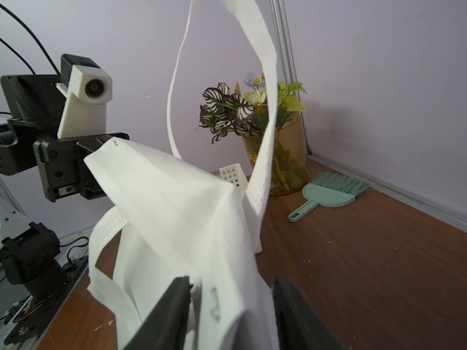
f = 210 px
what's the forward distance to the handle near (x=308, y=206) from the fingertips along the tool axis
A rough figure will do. 0.33 m
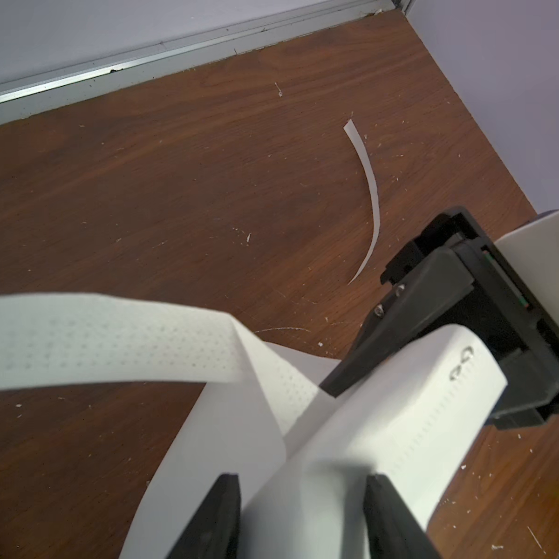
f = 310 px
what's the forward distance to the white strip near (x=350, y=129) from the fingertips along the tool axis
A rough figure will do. 0.42 m
